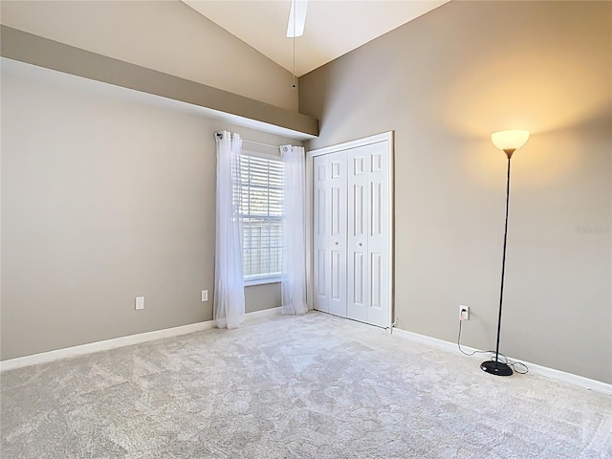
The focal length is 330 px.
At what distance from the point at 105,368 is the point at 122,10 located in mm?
3289

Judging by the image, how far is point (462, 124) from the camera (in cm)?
313

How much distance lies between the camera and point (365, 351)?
10.3ft

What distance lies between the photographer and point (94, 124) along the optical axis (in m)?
3.08

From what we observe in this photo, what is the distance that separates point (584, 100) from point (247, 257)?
355cm

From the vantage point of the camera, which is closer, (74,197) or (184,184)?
(74,197)

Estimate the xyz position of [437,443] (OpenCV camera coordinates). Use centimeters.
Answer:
(70, 114, 177)

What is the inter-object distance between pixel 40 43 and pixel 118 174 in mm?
1139

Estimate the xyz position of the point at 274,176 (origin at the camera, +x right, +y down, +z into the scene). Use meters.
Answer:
(-0.42, -0.71, 4.46)

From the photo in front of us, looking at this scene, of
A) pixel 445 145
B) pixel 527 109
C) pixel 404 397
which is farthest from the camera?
pixel 445 145

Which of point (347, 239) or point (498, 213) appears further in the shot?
point (347, 239)

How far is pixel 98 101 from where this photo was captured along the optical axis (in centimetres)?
310

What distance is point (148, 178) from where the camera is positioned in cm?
343

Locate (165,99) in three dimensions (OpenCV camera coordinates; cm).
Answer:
(-137, -126, 325)

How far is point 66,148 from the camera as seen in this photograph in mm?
2938

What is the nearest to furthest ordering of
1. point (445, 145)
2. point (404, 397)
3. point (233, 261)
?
1. point (404, 397)
2. point (445, 145)
3. point (233, 261)

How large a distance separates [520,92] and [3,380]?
4.60m

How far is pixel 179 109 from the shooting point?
3525 mm

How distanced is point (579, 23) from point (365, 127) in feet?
6.61

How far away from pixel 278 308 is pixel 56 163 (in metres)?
2.92

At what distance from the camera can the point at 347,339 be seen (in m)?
3.45

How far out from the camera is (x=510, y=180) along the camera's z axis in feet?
9.18

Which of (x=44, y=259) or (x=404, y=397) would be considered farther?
(x=44, y=259)
